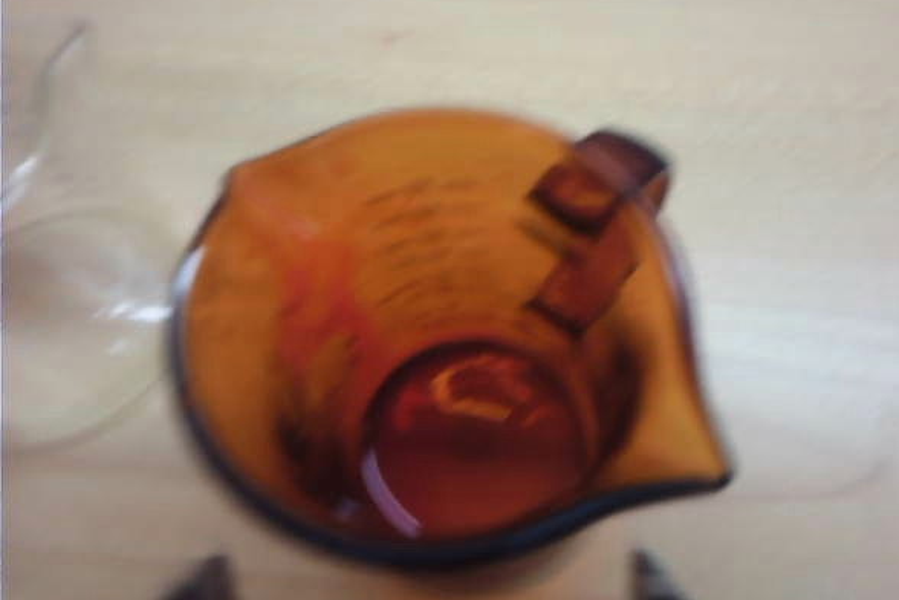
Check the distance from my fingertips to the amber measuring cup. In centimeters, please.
5.0 centimeters.
